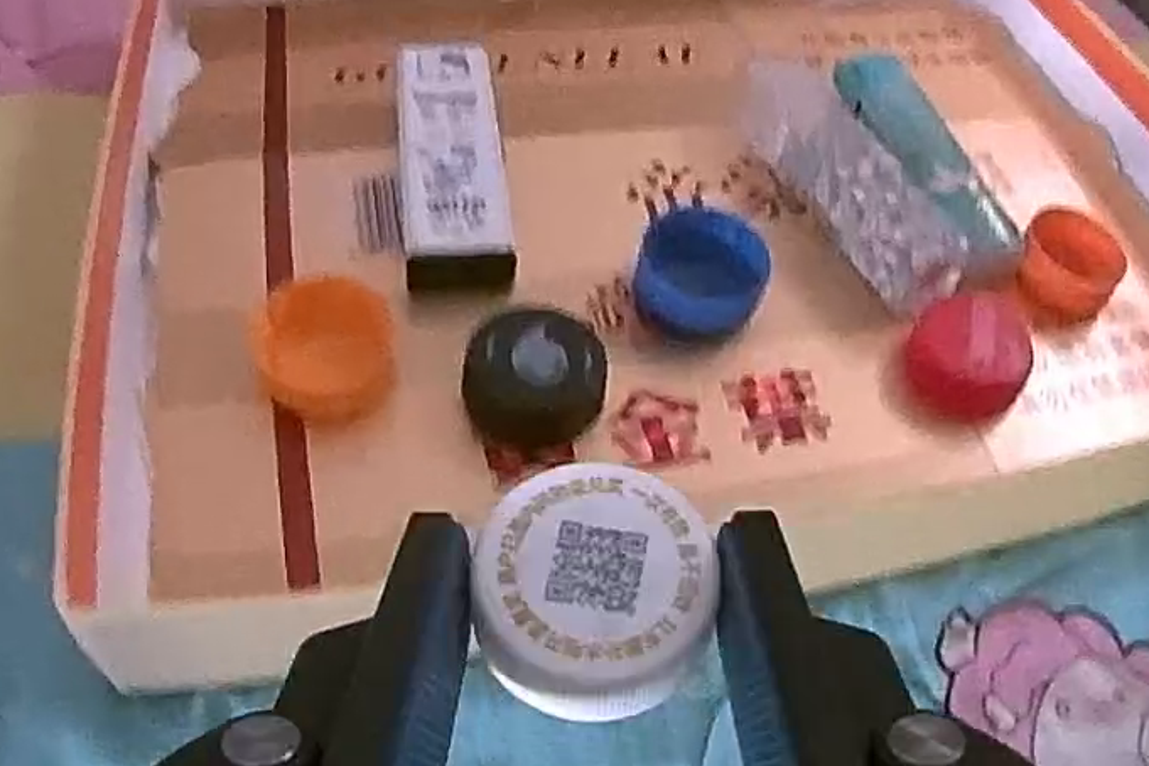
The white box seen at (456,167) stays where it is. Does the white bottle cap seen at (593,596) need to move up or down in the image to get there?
up
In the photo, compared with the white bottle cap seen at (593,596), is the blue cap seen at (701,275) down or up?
up
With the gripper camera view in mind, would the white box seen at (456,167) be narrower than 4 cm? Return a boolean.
true
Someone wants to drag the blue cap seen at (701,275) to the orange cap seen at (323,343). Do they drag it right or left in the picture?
left
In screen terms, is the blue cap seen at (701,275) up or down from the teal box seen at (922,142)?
down
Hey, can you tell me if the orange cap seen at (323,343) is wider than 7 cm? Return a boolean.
false
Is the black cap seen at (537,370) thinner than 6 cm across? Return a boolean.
true
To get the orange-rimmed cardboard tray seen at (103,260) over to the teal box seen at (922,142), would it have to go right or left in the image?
right
